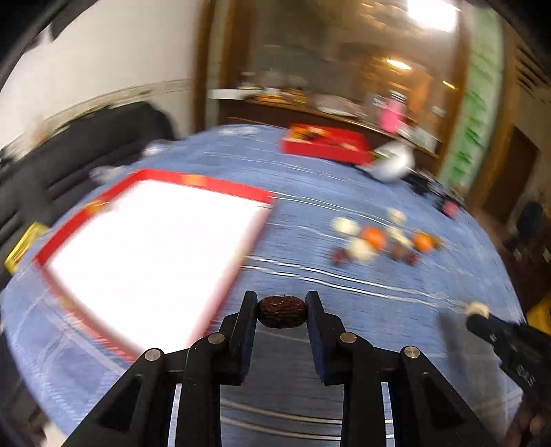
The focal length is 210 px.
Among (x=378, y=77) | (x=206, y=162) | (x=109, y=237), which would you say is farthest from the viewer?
(x=378, y=77)

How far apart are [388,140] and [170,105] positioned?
1.418 m

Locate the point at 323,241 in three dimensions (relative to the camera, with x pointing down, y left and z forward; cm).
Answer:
(-0.3, -6.1, 27.0)

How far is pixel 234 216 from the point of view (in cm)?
28.2

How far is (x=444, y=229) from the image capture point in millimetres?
347

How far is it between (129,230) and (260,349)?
0.731 feet

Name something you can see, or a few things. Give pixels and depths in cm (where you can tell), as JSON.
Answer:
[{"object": "white-lined red tray", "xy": [152, 254], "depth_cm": 21.1}, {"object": "dark sofa", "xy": [90, 144]}, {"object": "wrinkled dark-red date", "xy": [282, 312], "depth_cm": 10.7}]

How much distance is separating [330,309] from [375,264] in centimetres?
9.9

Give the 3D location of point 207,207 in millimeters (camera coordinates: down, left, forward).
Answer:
(-53, 99, 291)

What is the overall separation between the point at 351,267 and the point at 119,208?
35.1 cm

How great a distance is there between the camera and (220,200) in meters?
0.304

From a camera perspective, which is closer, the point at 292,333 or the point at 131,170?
the point at 292,333

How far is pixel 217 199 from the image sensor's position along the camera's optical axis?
1.005 feet

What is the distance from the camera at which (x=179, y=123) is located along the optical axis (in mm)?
1270

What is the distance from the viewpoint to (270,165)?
431mm

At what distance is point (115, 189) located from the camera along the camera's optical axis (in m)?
0.270

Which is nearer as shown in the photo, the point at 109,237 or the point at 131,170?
the point at 109,237

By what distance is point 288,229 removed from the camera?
0.280m
